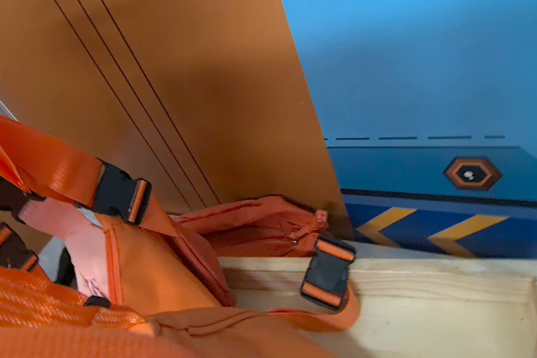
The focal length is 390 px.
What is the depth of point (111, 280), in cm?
36.4
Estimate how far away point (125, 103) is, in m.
0.55
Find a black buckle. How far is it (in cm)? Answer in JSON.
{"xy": [327, 273], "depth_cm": 40.6}
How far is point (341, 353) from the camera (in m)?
0.41
